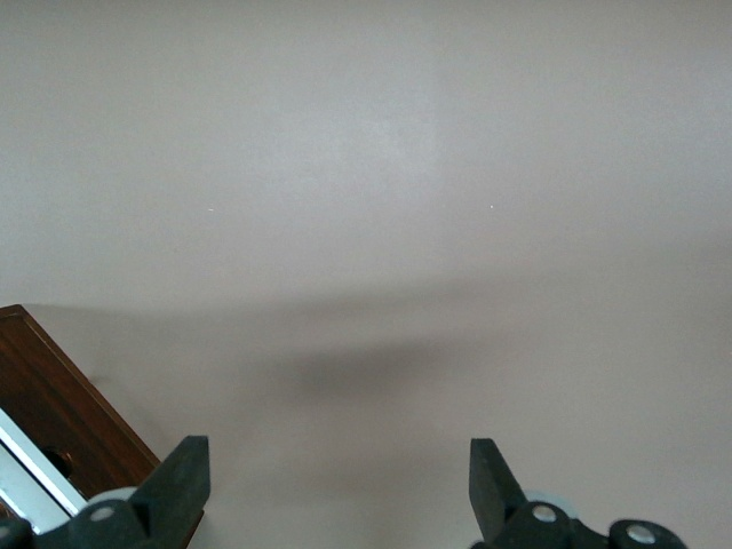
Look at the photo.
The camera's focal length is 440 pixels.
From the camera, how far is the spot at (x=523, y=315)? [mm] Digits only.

568

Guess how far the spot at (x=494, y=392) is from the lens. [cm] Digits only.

58.8

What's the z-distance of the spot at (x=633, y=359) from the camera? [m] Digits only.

0.585

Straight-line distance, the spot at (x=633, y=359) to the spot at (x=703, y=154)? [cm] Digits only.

26.8

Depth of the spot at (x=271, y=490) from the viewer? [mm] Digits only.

607

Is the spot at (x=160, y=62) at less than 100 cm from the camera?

Yes

